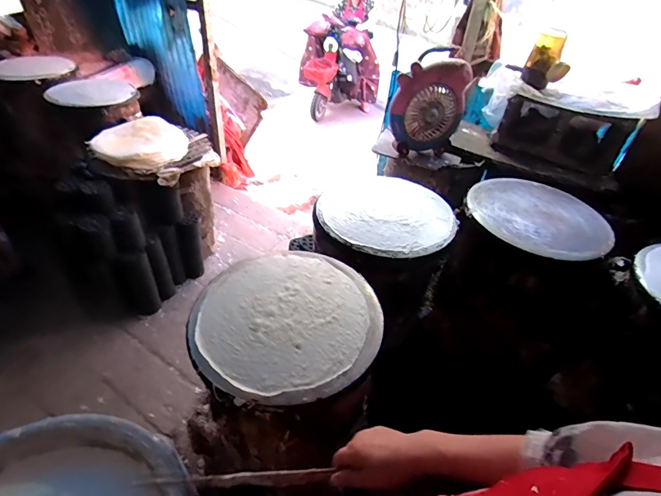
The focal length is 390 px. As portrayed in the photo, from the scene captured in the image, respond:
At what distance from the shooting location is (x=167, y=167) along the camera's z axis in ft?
5.000

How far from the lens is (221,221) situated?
237.8 cm

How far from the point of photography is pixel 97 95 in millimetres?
1690

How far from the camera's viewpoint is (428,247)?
96.9 centimetres

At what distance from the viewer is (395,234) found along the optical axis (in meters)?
0.981

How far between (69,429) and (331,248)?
659 millimetres

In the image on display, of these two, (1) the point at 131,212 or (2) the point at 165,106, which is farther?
(2) the point at 165,106

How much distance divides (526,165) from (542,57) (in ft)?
1.137

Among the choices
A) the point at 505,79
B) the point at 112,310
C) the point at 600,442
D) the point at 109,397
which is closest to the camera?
the point at 600,442

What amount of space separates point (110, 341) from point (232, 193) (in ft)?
4.097

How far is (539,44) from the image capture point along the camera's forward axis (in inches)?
51.82

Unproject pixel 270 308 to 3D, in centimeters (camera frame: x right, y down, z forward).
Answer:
(-12.0, 11.9, 76.5)

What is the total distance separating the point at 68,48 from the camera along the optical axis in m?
2.225

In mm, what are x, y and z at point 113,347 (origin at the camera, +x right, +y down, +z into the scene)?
(-933, 427, 1646)

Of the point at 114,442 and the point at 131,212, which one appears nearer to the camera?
the point at 114,442

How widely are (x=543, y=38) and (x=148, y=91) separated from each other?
7.462 feet

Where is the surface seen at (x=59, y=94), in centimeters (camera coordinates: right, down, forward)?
(-119.0, -67.5, 165.5)

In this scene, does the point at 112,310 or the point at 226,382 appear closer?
the point at 226,382

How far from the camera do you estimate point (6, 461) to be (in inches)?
27.38

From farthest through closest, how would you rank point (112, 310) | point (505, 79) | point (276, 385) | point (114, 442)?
1. point (112, 310)
2. point (505, 79)
3. point (114, 442)
4. point (276, 385)

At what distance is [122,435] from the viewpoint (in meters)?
0.725

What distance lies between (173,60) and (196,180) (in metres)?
0.990

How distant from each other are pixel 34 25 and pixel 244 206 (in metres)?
1.536
